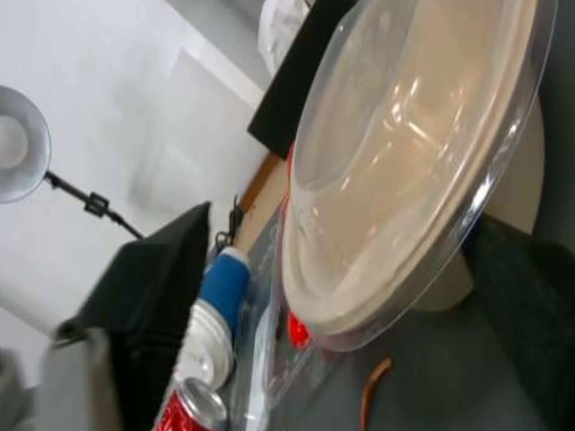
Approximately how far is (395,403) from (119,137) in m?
0.820

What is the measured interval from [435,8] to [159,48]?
2.351 feet

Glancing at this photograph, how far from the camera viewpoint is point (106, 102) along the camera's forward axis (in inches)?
32.94

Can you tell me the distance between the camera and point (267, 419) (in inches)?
12.09

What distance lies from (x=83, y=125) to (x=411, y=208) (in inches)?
35.03

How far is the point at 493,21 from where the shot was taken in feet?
0.426

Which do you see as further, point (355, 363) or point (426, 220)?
point (355, 363)

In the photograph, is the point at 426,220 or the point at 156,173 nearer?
the point at 426,220

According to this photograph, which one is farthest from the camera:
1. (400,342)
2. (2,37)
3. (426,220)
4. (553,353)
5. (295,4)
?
(2,37)

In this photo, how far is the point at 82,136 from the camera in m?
0.882

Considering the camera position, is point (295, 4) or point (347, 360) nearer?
point (347, 360)

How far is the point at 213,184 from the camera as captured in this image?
0.893 metres

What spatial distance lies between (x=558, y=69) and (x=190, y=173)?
78.2 cm

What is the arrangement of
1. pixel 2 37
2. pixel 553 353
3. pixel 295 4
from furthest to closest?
1. pixel 2 37
2. pixel 295 4
3. pixel 553 353

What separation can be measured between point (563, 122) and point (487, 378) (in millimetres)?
91

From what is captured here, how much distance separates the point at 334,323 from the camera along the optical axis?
148 millimetres

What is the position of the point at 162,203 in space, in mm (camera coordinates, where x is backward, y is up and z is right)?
(-936, 22, -288)

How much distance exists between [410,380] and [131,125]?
0.796m

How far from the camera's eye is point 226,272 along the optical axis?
1.590ft

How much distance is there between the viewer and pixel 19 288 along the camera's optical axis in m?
1.133

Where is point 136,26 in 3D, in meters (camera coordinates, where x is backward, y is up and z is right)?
(-0.755, 0.267, -0.283)

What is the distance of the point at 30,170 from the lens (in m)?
0.607

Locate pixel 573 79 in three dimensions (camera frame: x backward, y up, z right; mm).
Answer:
(-174, 46, 129)
